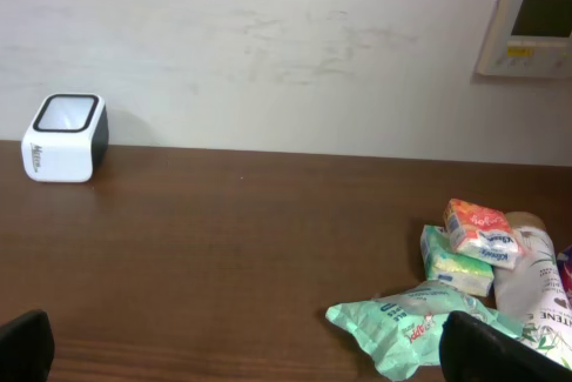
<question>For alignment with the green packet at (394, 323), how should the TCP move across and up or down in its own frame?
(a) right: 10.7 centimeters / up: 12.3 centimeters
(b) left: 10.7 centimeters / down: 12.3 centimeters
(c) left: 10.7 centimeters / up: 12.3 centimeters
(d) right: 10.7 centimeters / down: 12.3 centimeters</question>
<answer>(d) right: 10.7 centimeters / down: 12.3 centimeters</answer>
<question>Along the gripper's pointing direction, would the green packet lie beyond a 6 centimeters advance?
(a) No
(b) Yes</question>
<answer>(b) Yes</answer>
